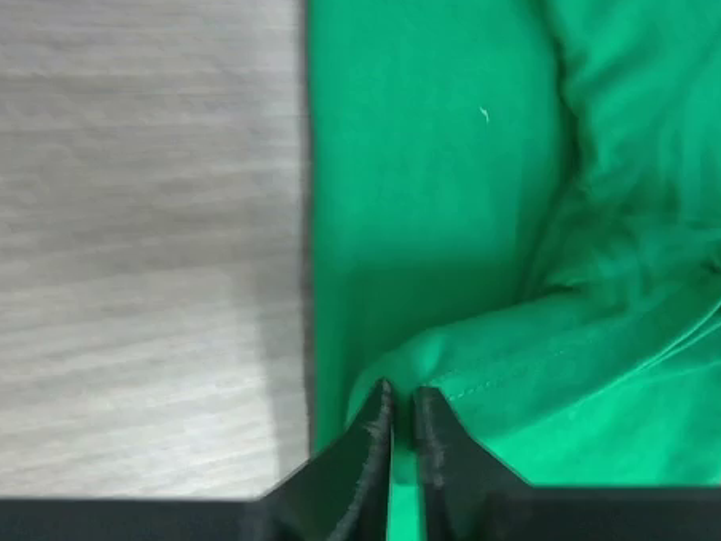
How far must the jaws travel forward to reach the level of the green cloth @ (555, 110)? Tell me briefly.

About 9.8 cm, forward only.

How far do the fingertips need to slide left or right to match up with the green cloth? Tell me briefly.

Looks like 4.8 cm right.

